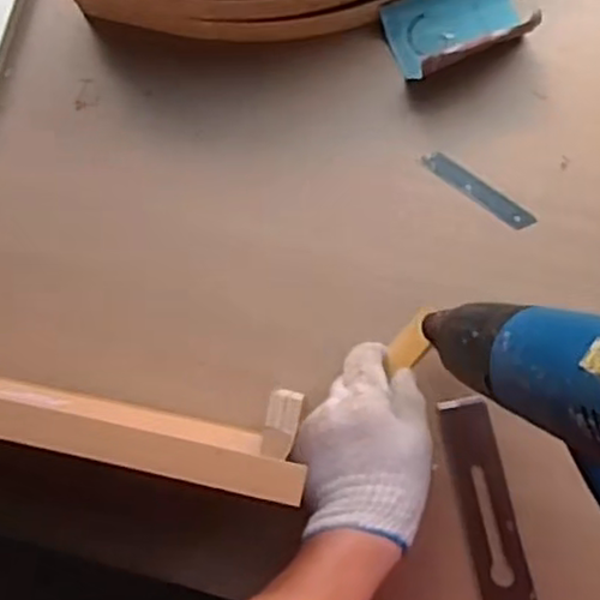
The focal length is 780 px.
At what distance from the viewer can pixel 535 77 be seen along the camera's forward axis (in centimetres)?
64.6

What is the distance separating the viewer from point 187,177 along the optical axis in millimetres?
676

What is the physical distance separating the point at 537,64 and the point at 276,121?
228 mm

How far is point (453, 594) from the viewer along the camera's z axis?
602 millimetres

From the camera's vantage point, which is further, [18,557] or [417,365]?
[18,557]

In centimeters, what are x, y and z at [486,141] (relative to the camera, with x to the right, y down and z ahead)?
(15.6, -13.4, 64.3)

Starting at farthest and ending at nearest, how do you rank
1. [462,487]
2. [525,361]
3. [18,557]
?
[18,557]
[462,487]
[525,361]

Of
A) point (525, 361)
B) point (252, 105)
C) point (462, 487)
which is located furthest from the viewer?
point (252, 105)

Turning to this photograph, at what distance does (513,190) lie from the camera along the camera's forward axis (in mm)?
634

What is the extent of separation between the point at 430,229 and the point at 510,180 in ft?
0.254

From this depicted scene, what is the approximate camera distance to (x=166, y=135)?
670 millimetres

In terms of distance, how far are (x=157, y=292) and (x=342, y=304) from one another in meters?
0.158

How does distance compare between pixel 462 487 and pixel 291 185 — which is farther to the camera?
pixel 291 185

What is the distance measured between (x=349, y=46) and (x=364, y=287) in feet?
0.676

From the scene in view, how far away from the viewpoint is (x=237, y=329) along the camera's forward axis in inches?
26.36

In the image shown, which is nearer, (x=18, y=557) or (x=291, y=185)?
(x=291, y=185)

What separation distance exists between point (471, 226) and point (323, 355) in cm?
16.0

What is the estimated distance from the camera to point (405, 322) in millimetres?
636

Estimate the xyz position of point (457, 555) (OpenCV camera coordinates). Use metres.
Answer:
(0.116, 0.185, 0.605)

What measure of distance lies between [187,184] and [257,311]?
0.417ft

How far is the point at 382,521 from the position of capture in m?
0.520

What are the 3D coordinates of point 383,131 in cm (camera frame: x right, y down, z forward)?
(7.1, -14.5, 65.4)

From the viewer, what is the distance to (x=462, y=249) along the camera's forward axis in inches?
24.86
